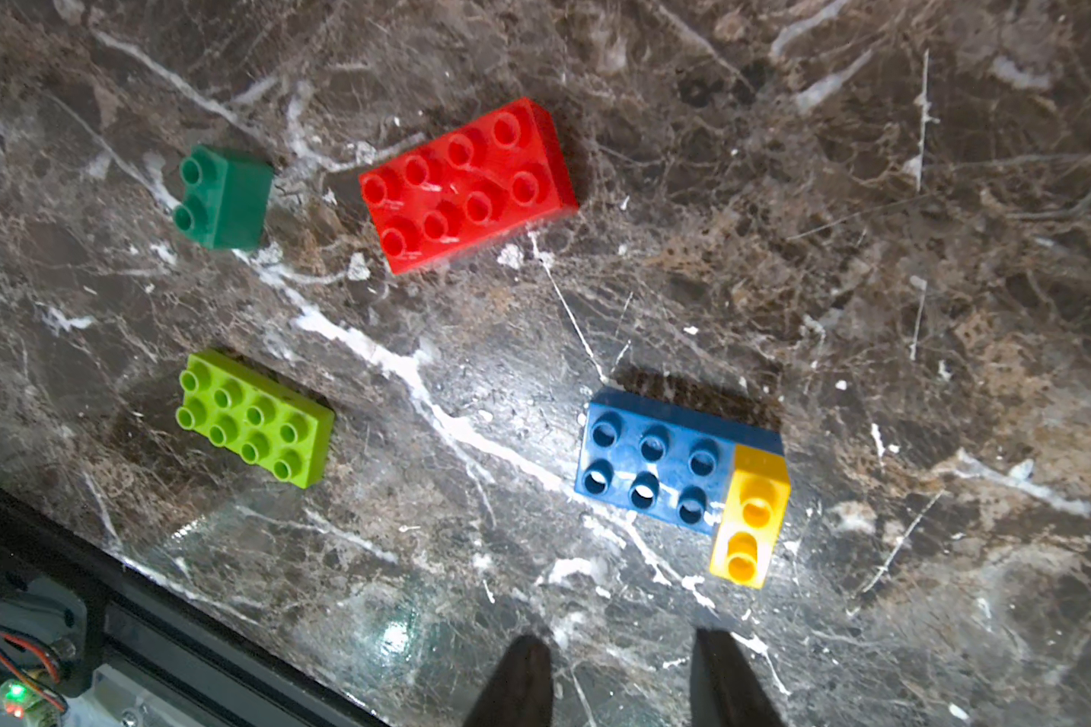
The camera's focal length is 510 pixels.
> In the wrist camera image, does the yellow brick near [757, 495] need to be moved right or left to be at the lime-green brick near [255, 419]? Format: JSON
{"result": "left"}
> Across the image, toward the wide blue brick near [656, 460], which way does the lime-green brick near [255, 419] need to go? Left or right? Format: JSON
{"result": "right"}
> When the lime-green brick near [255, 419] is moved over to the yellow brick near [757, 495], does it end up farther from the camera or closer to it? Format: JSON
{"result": "closer"}
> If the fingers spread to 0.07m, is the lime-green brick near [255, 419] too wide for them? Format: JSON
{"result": false}
